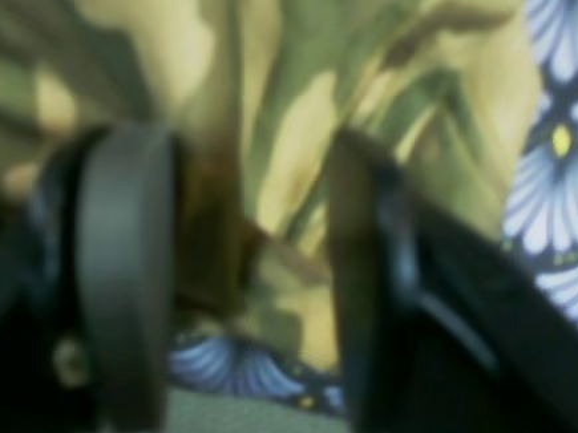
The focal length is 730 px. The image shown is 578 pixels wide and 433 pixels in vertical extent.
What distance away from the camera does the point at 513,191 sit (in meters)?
0.166

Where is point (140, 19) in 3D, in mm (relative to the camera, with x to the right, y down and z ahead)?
(-25, -33, 123)

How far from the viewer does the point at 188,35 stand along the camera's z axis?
123 mm

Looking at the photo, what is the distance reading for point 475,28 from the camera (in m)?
0.154

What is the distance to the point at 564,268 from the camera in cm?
16.6

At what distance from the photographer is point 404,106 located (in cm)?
15.7

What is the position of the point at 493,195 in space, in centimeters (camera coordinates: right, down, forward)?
(4.4, -0.4, 16.1)

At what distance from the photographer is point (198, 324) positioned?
0.159 m

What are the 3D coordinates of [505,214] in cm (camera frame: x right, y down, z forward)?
(4.8, 0.0, 16.5)

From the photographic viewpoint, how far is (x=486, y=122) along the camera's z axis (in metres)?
0.159

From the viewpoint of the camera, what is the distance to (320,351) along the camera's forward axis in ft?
0.522

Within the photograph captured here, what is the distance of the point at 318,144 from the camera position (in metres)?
0.154
